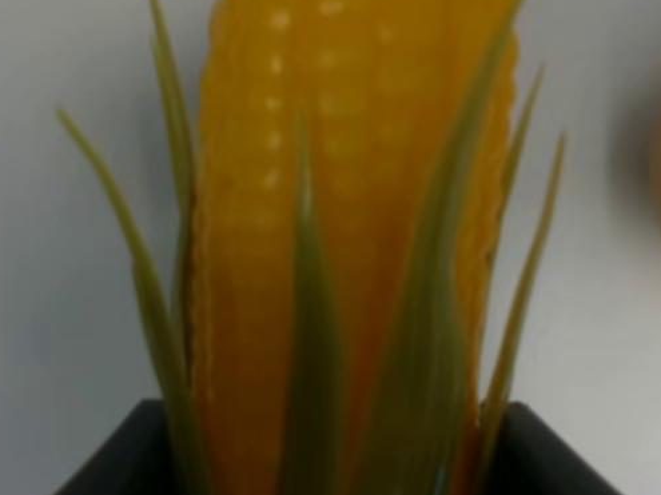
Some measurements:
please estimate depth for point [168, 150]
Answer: Approx. 17.3 cm
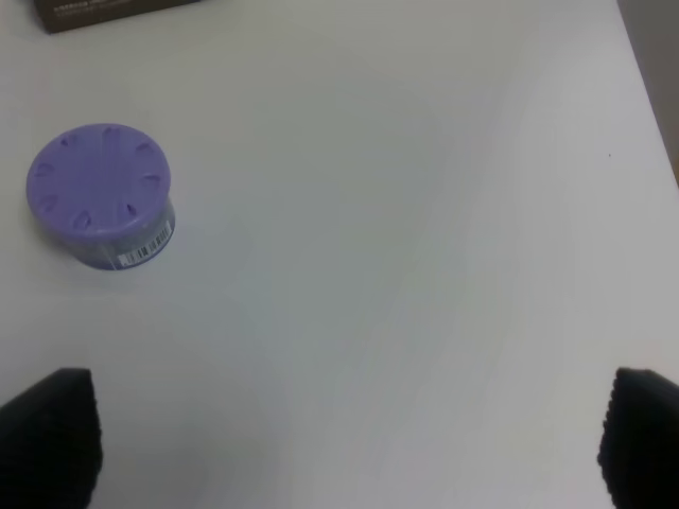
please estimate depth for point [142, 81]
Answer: Approx. 46.3 cm
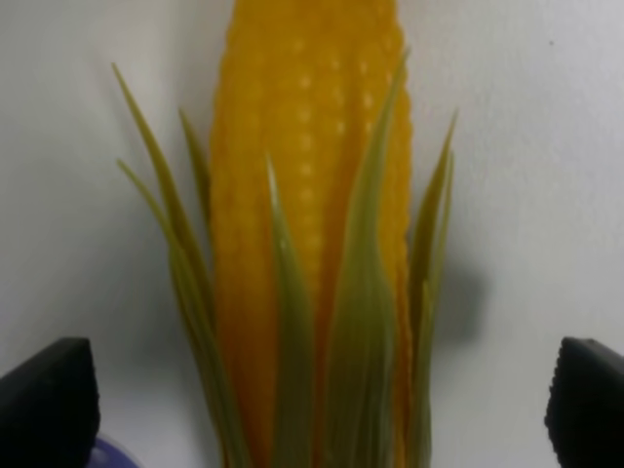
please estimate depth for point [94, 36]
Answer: Approx. 12.0 cm
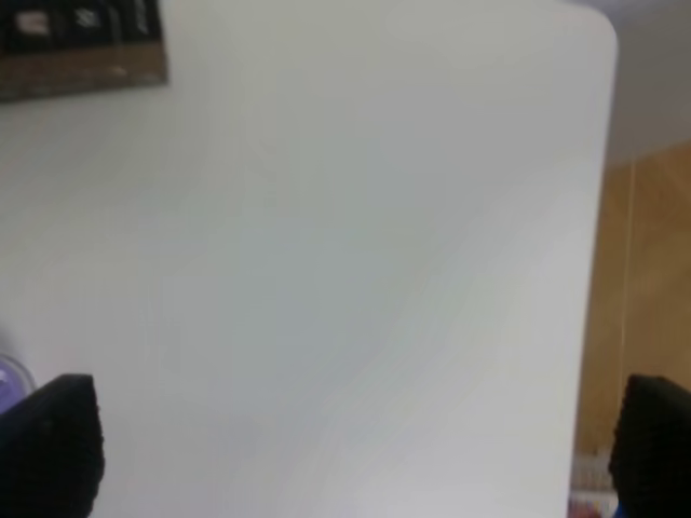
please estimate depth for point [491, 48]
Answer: Approx. 46.7 cm
